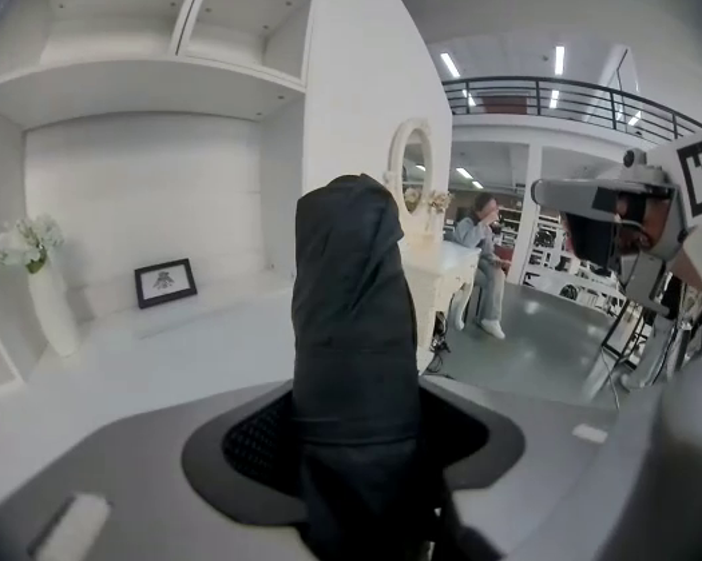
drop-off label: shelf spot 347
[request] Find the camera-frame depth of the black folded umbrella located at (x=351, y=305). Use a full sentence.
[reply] Along the camera's viewing axis, the black folded umbrella located at (x=351, y=305) is 3.7 inches out.
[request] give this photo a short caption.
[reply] a black fabric-covered object up close, with white shelves on one side and a person sitting in the background.
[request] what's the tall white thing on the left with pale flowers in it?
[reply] a white vase
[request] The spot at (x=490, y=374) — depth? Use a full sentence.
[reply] From the viewpoint of this photo, the spot at (x=490, y=374) is 47.5 inches away.
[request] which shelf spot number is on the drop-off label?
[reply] the label says shelf spot 347.
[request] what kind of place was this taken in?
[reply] a large indoor room, like a lab or workshop
